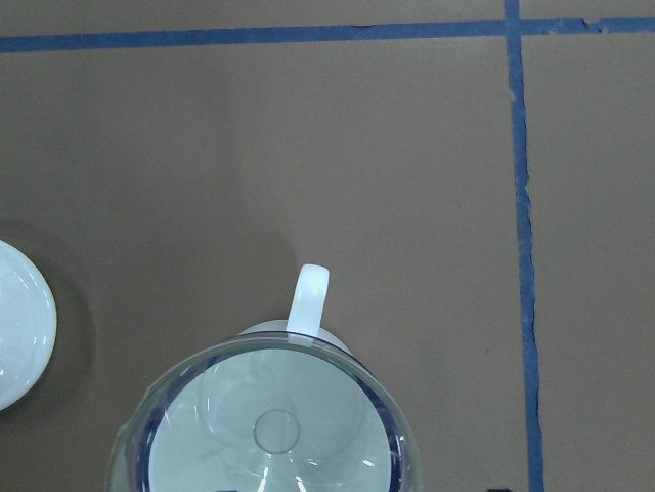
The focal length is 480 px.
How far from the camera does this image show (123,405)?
0.286 meters

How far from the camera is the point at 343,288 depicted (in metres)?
0.292

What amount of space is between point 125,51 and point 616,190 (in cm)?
31.7

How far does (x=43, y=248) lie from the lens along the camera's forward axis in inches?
11.36

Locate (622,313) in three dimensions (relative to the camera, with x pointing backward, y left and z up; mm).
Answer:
(-296, -184, -40)

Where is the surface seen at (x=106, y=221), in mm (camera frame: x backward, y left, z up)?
(-290, 134, 16)

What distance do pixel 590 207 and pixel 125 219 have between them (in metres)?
0.287

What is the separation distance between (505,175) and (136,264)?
0.233 metres

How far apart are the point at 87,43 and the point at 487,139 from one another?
0.254 meters

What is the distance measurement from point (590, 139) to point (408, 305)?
15.5cm

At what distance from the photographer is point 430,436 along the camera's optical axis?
290mm

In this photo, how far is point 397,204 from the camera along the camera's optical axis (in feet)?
0.965

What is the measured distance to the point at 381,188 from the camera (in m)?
0.294

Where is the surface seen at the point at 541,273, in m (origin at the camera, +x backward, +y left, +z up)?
(-0.295, -0.133, -0.015)

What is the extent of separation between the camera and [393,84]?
29.6 cm

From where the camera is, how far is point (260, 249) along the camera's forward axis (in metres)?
0.291

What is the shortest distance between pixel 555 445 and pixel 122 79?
13.71 inches

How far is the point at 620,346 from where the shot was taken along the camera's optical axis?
295 millimetres
